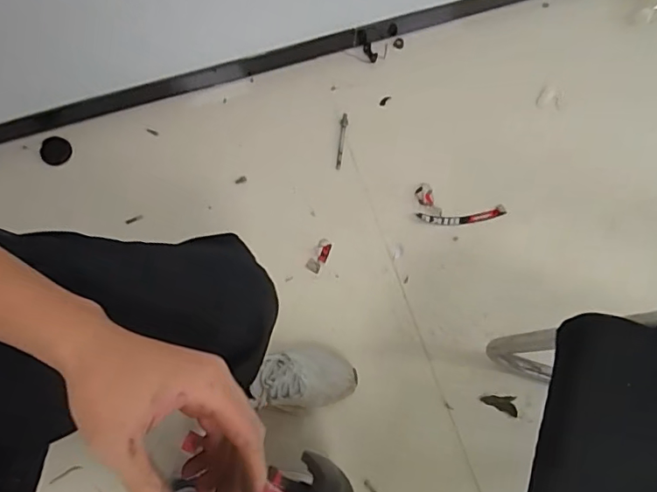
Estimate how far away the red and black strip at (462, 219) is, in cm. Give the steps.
Edges: (419, 220), (506, 213)
Physical size ≈ 16.5 cm
Apparent size = √((506 − 419)² + (220 − 213)²) = 87 px
Focal length ≈ 530 px
Distance = focal length × physical size / apparent size = 530 × 16.5 / 87 = 100.5 cm
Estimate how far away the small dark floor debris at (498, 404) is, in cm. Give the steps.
Edges: (479, 401), (515, 403)
Physical size ≈ 6.3 cm
Apparent size = √((515 − 479)² + (403 − 401)²) = 36 px
Distance = focal length × physical size / apparent size = 530 × 6.3 / 36 = 92.8 cm
